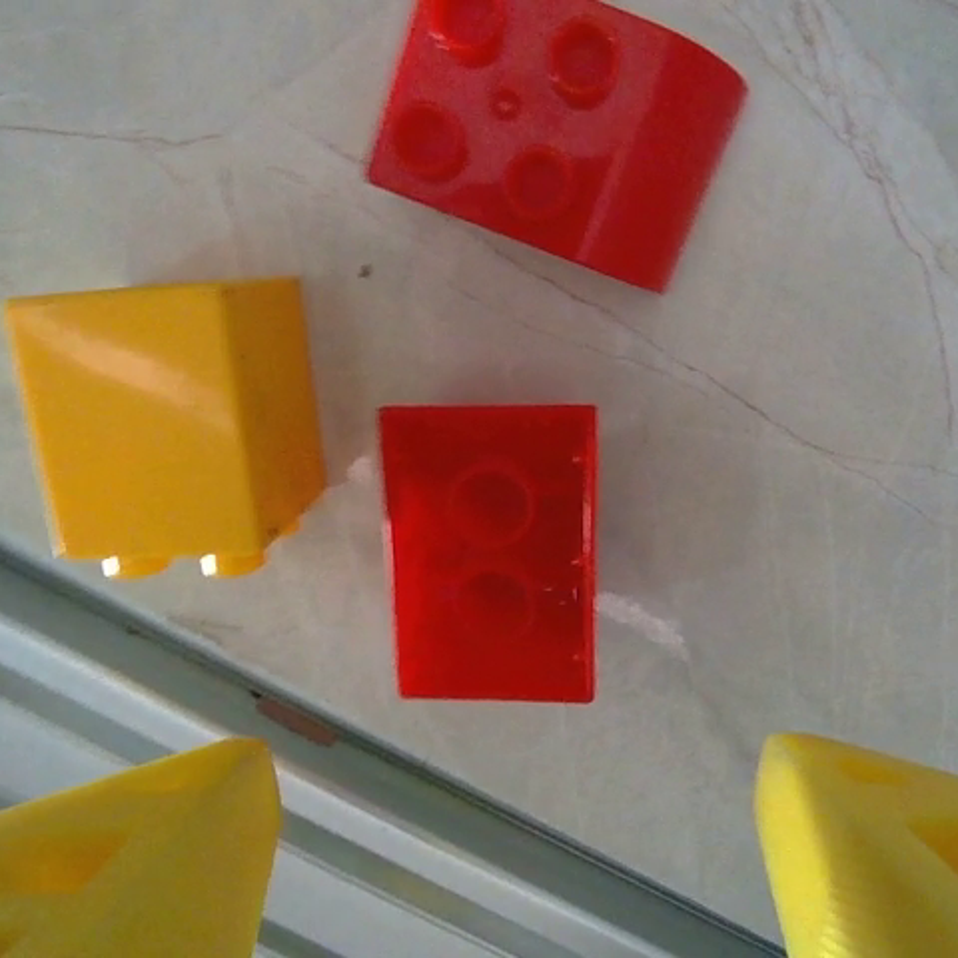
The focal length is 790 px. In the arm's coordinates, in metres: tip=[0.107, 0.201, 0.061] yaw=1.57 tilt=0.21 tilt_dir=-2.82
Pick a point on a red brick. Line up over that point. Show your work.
Red brick: at (487, 549)
Where the gripper would land: (525, 664)
Gap right in the image ≈ -0.006 m
Gap up in the image ≈ 0.018 m
Image right, in the arm's axes = (cos(yaw), sin(yaw)) = (cos(1.57), sin(1.57)) = (0.001, 1.000)
Image up, in the arm's axes = (-sin(yaw), cos(yaw)) = (-1.000, 0.001)
Move = gap right * image right + gap up * image up = -0.006 * (0.001, 1.000) + 0.018 * (-1.000, 0.001) = (-0.018, -0.006) m
New position = tip + move = (0.107, 0.201) + (-0.018, -0.006) = (0.089, 0.195) m
Distance to move = sqrt((-0.018)^2 + (-0.006)^2) = 0.019 m
Lined up before moving (within 0.02 m)? 0.019 < 0.02, so yes
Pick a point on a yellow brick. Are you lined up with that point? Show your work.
Yellow brick: at (162, 420)
Where the gripper would land: (525, 664)
Gap right in the image ≈ -0.050 m
Gap up in the image ≈ 0.039 m
Image right, in the arm's axes = (cos(yaw), sin(yaw)) = (cos(1.57), sin(1.57)) = (0.001, 1.000)
Image up, in the arm's axes = (-sin(yaw), cos(yaw)) = (-1.000, 0.001)
Move = gap right * image right + gap up * image up = -0.050 * (0.001, 1.000) + 0.039 * (-1.000, 0.001) = (-0.039, -0.050) m
New position = tip + move = (0.107, 0.201) + (-0.039, -0.050) = (0.068, 0.151) m
Distance to move = sqrt((-0.039)^2 + (-0.050)^2) = 0.063 m
Lined up (within 0.02 m)? 0.063 >= 0.02, so no
